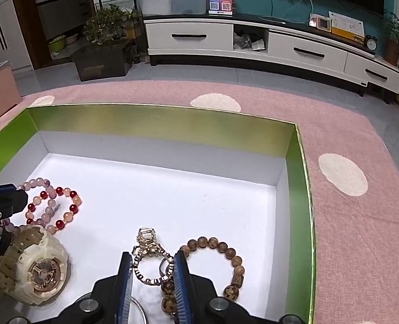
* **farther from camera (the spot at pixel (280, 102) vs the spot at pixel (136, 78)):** the spot at pixel (136, 78)
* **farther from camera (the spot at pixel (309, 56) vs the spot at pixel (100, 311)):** the spot at pixel (309, 56)
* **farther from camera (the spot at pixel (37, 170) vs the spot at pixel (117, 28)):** the spot at pixel (117, 28)
